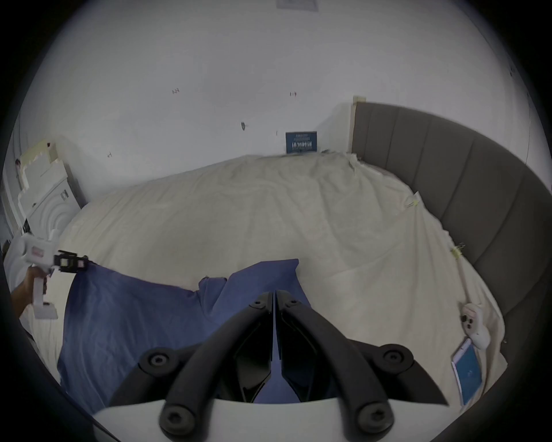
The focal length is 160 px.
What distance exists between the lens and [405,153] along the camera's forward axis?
1.310 ft

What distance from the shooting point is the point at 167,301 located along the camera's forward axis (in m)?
0.234

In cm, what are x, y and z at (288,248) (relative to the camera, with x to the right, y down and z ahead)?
(2.4, 5.4, 31.9)

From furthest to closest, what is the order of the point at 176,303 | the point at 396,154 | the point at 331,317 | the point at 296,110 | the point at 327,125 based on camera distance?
the point at 327,125
the point at 296,110
the point at 396,154
the point at 176,303
the point at 331,317

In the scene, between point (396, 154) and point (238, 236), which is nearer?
point (238, 236)

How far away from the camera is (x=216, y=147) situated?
2.654ft

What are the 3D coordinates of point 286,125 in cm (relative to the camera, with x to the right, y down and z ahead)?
(5.5, -51.4, 78.0)

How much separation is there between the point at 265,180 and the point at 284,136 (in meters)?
0.420

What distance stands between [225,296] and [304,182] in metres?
0.415

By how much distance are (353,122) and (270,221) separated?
30.24 inches

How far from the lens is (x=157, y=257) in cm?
32.0

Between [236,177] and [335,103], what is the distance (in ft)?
2.245

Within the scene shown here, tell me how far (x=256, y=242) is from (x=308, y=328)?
284 mm

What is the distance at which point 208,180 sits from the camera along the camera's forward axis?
624 mm

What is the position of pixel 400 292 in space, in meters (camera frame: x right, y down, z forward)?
(0.215, 0.123, 0.214)

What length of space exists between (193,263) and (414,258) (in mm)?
458

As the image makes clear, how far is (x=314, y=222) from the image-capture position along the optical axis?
36.7 cm

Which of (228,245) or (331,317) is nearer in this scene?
(331,317)

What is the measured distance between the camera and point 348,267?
270mm

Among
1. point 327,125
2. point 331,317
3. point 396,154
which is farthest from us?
point 327,125

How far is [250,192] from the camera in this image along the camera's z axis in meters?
0.501

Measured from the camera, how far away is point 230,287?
234 millimetres
